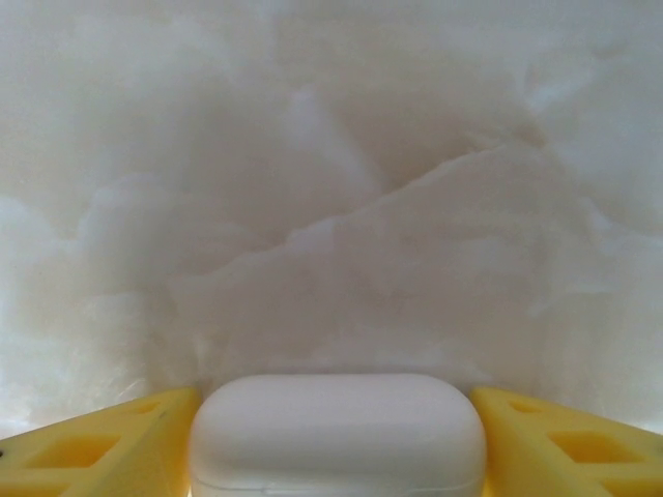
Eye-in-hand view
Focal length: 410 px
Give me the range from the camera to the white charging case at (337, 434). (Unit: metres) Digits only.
0.073
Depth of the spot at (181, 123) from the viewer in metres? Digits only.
0.080
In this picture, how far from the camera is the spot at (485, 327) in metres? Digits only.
0.089
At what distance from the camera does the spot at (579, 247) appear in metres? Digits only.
0.084
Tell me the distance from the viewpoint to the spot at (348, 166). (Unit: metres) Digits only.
0.081
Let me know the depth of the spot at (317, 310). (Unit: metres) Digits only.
0.088
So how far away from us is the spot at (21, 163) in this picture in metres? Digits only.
0.082
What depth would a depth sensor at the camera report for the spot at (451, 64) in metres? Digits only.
0.077
